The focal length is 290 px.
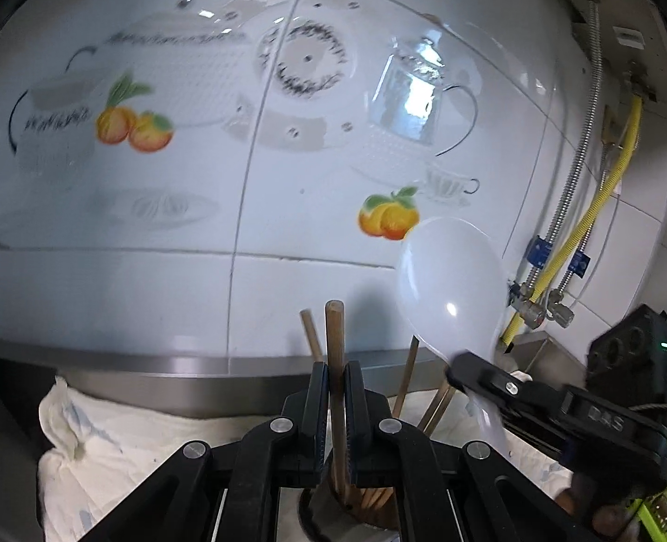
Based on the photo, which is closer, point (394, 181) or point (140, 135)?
point (140, 135)

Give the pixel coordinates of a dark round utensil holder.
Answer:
(339, 536)

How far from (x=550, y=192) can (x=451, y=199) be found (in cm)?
21.2

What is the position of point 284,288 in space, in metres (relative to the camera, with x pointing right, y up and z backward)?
(-0.044, -0.015, -0.253)

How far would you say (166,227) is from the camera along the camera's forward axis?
19.1cm

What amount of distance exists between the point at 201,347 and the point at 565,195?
47.6cm

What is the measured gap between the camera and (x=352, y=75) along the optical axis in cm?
18.6

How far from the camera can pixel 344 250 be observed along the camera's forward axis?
257mm

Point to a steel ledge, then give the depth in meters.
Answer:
(152, 366), 0.219 meters

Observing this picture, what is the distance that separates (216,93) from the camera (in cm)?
16.1

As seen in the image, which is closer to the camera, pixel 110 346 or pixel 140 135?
pixel 140 135

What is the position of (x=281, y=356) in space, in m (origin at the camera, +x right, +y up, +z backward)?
(-0.054, -0.088, -0.285)

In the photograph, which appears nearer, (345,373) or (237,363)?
(345,373)

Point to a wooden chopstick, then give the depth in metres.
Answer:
(335,339), 0.120 metres

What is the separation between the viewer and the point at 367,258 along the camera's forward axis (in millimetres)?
269

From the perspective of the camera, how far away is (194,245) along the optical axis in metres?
0.207

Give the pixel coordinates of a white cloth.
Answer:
(106, 440)

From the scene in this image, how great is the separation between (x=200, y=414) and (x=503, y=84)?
48.0cm

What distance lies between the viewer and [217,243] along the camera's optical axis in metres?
0.213

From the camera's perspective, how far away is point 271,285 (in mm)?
248

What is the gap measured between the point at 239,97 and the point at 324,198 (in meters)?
0.105
